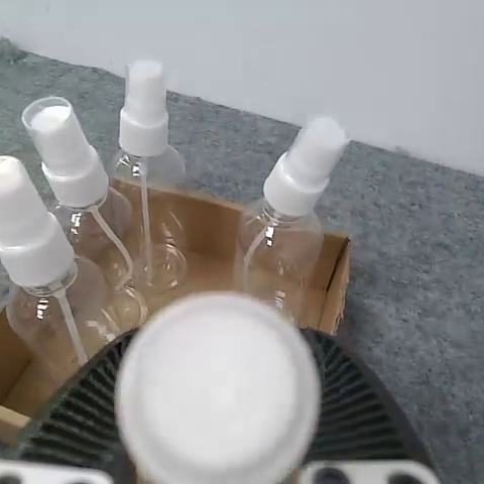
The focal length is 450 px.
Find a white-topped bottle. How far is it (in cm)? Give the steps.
Position in the image: (147, 166)
Opposite edges: (121, 183), (185, 168)
Apparent size = sqrt((185 - 121)^2 + (183 - 168)^2) = 66 px
Physical size ≈ 3.4 cm
Depth = focal length * physical size / apparent size = 450 * 3.4 / 66 = 23.2 cm
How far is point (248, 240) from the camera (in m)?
0.222
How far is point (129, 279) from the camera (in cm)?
28.7
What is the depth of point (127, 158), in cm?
22.2
